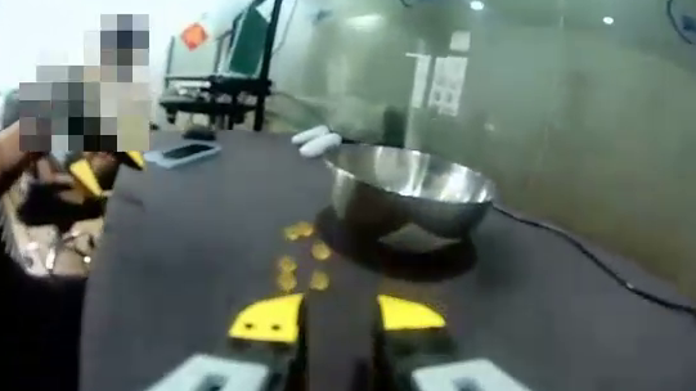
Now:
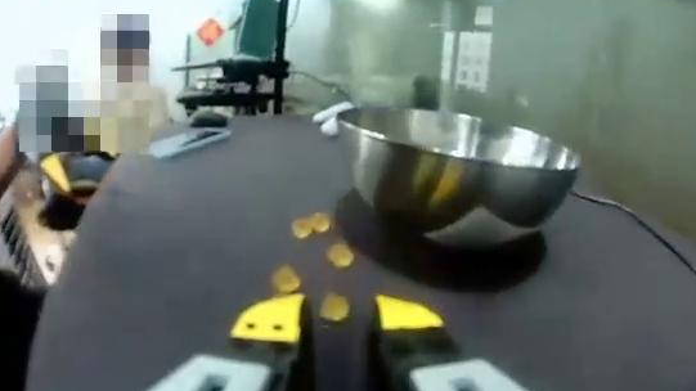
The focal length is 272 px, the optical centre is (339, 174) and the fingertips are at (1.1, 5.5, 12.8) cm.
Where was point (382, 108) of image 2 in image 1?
[355, 144]
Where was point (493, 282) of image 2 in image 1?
[430, 276]
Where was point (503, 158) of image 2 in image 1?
[442, 192]
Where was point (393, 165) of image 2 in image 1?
[357, 193]
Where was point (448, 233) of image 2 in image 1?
[395, 239]
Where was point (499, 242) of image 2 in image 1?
[431, 248]
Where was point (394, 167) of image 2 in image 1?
[358, 195]
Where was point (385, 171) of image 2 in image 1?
[354, 197]
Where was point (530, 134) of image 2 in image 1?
[466, 170]
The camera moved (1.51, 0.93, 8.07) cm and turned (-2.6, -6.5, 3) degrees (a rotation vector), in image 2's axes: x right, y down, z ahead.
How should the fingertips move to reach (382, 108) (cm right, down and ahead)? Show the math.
Match in image 1: (355, 144)
Lens distortion: too large to triangulate
Depth by eye ≈ 26.4 cm
Right of the camera ≈ 4.3 cm
Down from the camera ≈ -6.6 cm
From the fingertips = (right, down, depth) - fingertips = (4.3, -6.6, 26.4) - (1.1, 5.5, 12.8) = (3.2, -12.1, 13.6) cm
If I closed now, would that point be between the fingertips? no
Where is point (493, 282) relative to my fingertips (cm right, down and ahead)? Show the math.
Match in image 1: (430, 276)
Lens distortion: too large to triangulate
Depth by eye ≈ 15.6 cm
Right of the camera ≈ 10.7 cm
Down from the camera ≈ 7.5 cm
From the fingertips = (right, down, depth) - fingertips = (10.7, 7.5, 15.6) - (1.1, 5.5, 12.8) = (9.6, 2.0, 2.8) cm
If I closed now, would that point be between the fingertips? no
